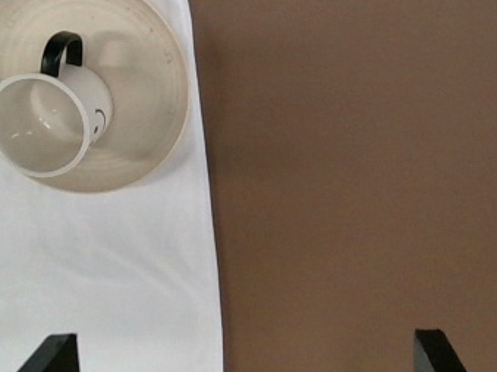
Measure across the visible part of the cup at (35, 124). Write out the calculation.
True size ≈ 11.1 cm
Edge pixels: (3, 154), (94, 73)
Size in the image = √((94 - 3)² + (154 - 73)²) = 122 px
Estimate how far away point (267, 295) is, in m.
0.643
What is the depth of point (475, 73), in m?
0.569
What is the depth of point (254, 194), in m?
0.611
